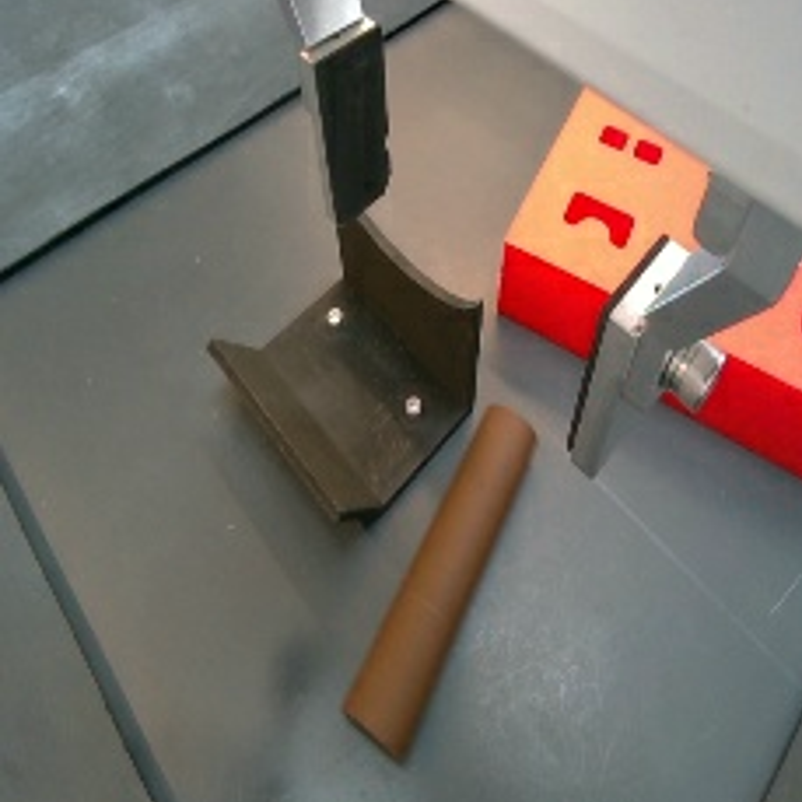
The breadth of the peg is about 3.3 centimeters.
In camera coordinates, the peg has a depth of 27.3 centimeters.
The z-distance from the camera to the fixture is 34.4 centimeters.
distance from the peg located at (446, 579) to the fixture located at (355, 379) is roughly 11.9 centimeters
